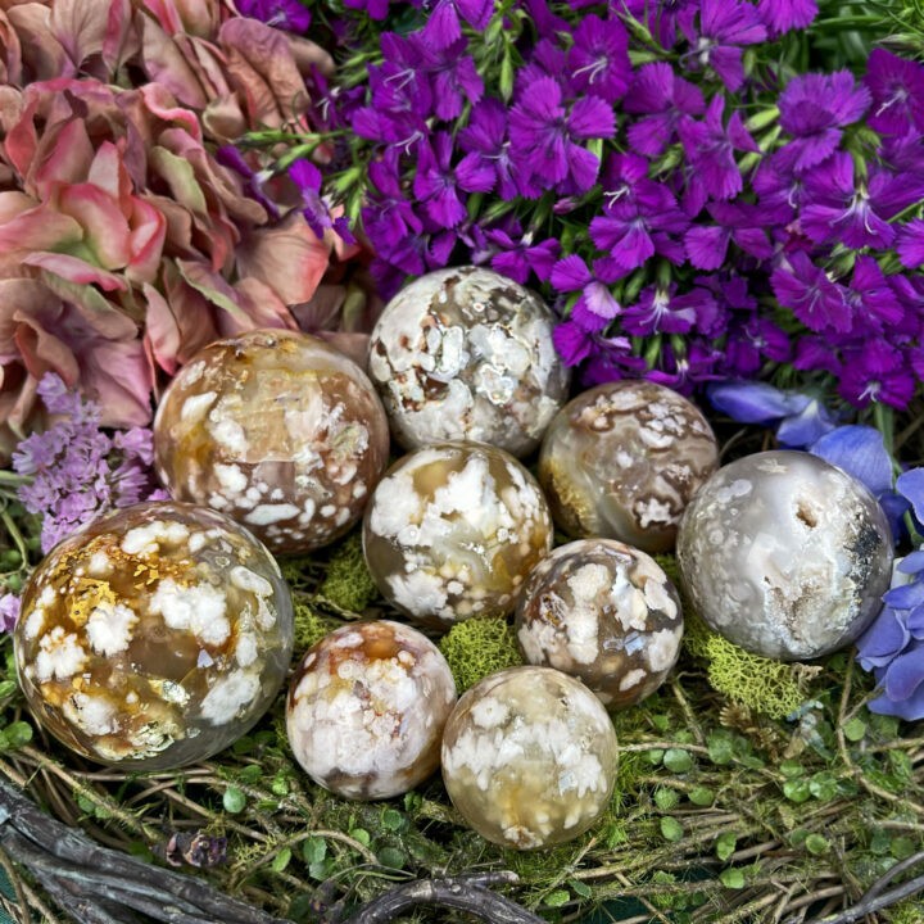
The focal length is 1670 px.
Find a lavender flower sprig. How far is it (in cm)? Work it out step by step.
Location: (80, 465)
Endpoints: (57, 375), (87, 522)
Size in the image = √((87 − 57)² + (522 − 375)²) = 150 px
Physical size ≈ 4.0 cm
Depth = focal length × physical size / size in the image = 1670 × 4.0 / 150 = 44.5 cm
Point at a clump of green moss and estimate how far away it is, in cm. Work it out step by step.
Location: (747, 673)
Endpoints: (684, 637), (802, 702)
Size in the image = √((802 − 684)² + (702 − 637)²) = 135 px
Physical size ≈ 3.4 cm
Depth = focal length × physical size / size in the image = 1670 × 3.4 / 135 = 42.1 cm
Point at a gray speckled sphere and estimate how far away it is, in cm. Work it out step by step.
Location: (784, 556)
Endpoints: (692, 502), (879, 607)
Size in the image = √((879 − 692)² + (607 − 502)²) = 214 px
Physical size ≈ 5.4 cm
Depth = focal length × physical size / size in the image = 1670 × 5.4 / 214 = 42.1 cm
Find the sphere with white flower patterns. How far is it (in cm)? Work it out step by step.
Location: (153, 635)
Endpoints: (27, 702), (279, 571)
Size in the image = √((279 − 27)² + (702 − 571)²) = 284 px
Physical size ≈ 6.7 cm
Depth = focal length × physical size / size in the image = 1670 × 6.7 / 284 = 39.4 cm
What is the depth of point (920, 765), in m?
0.424
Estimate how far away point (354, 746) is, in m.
0.396
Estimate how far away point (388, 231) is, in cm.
45.6
